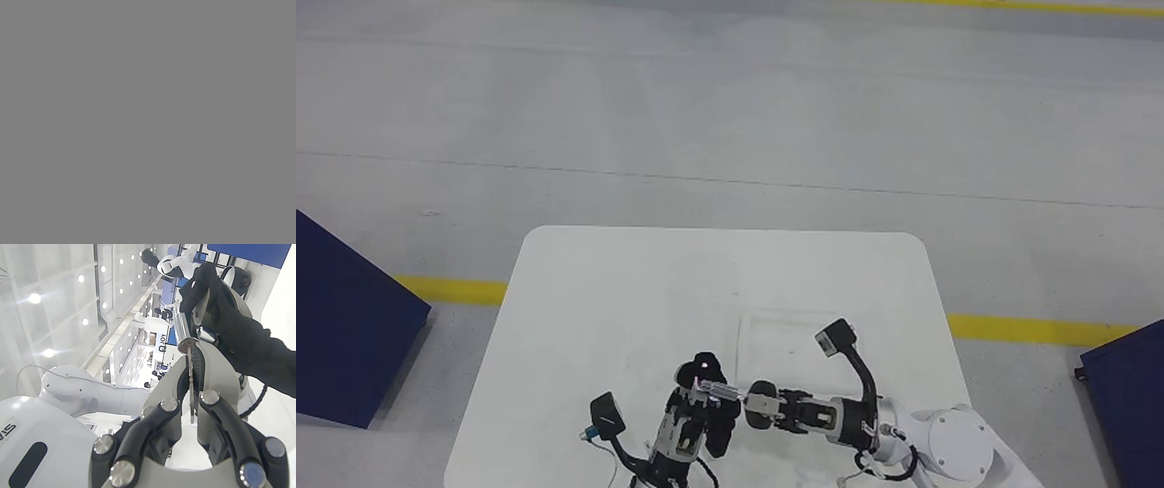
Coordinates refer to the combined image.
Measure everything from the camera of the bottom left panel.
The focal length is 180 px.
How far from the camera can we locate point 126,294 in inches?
245.15

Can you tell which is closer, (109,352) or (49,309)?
(49,309)

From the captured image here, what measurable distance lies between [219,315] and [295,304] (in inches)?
17.24

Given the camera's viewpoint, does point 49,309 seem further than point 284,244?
Yes

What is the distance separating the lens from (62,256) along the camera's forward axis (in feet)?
12.933

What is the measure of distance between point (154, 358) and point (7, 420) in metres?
5.307

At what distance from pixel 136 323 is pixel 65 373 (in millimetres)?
5662

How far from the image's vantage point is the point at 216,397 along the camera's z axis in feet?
0.274

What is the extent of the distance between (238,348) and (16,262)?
424.1 cm

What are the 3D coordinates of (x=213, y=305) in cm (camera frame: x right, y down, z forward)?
(5.3, -4.9, 13.5)

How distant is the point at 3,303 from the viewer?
3253 mm

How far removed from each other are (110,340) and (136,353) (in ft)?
2.844

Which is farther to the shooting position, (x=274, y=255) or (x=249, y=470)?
(x=274, y=255)

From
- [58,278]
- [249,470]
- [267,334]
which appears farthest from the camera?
[58,278]

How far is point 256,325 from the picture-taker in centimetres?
12.9

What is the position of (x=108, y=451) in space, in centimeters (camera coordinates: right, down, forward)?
(-1.5, 3.4, 7.5)

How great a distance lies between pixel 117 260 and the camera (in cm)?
538.2

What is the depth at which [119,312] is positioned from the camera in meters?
6.129

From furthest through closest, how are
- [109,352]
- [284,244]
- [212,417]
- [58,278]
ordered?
[109,352], [58,278], [284,244], [212,417]

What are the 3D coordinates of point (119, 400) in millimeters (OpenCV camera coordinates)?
(-74, 97, 522)

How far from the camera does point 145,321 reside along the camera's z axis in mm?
5924

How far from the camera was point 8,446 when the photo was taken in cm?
28.1

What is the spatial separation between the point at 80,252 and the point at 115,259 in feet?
4.278
